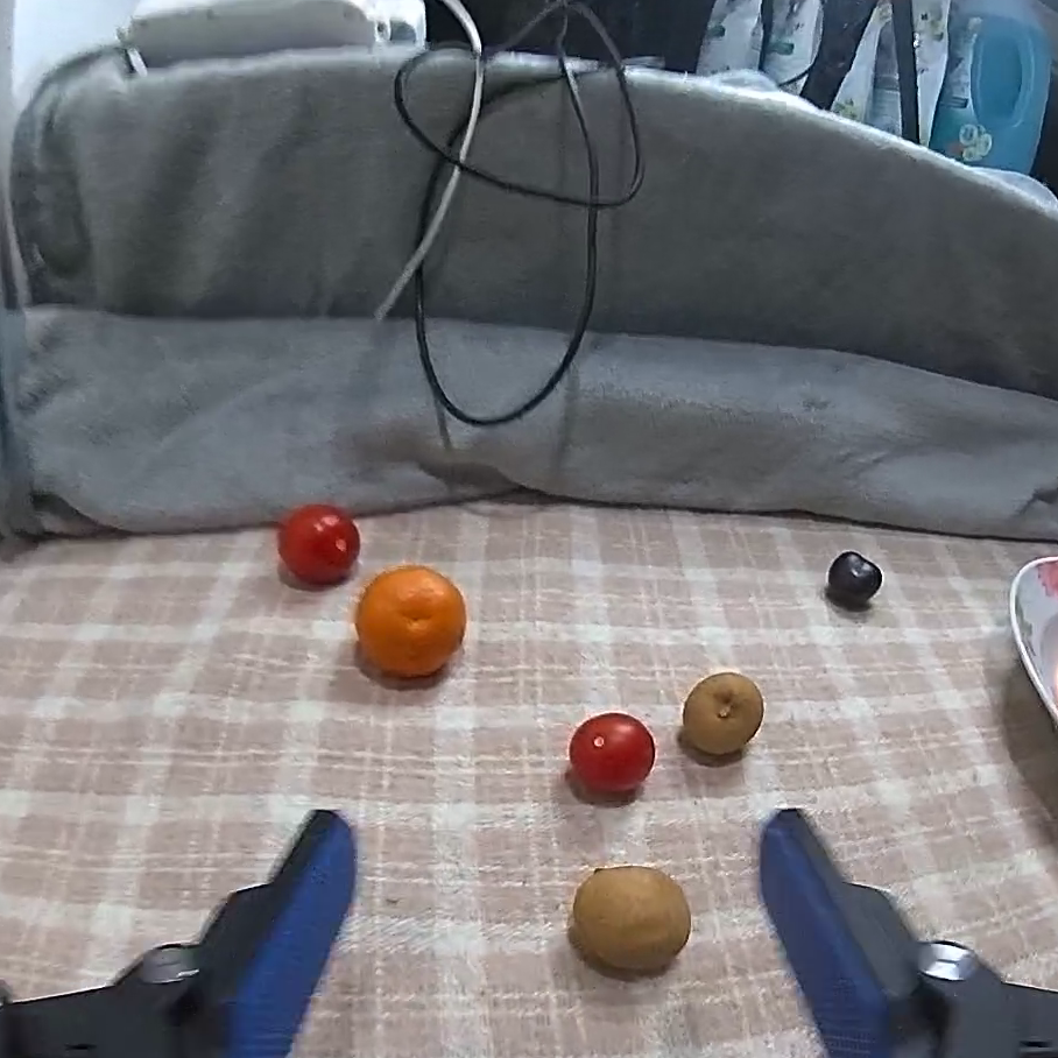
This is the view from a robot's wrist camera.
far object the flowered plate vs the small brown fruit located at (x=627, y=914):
The flowered plate
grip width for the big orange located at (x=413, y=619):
1.4 in
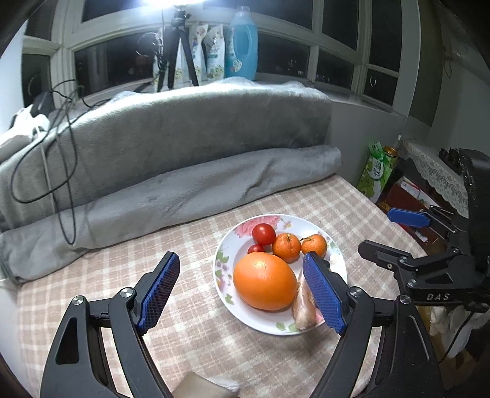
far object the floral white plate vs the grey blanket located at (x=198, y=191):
The grey blanket
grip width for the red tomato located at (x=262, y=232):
1.3 in
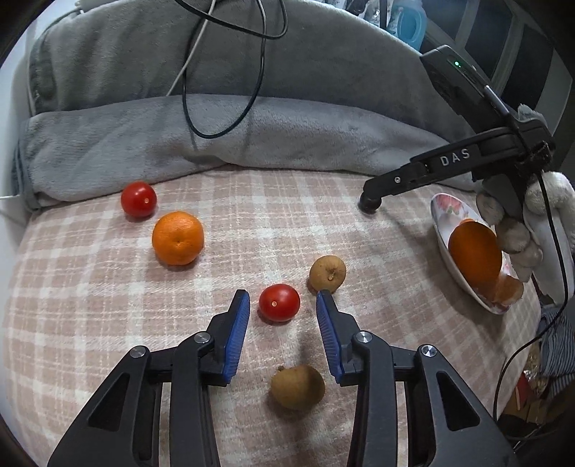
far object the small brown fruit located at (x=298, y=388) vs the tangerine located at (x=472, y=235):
The tangerine
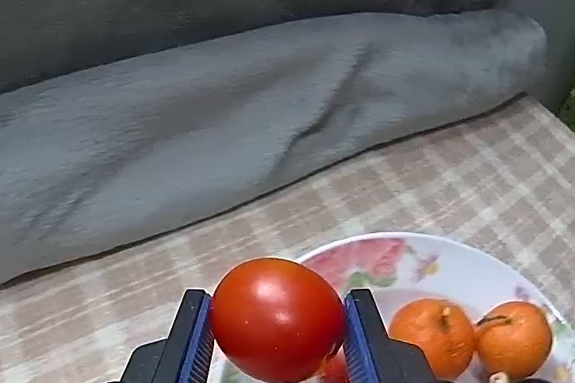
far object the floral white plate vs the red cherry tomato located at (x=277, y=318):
The floral white plate
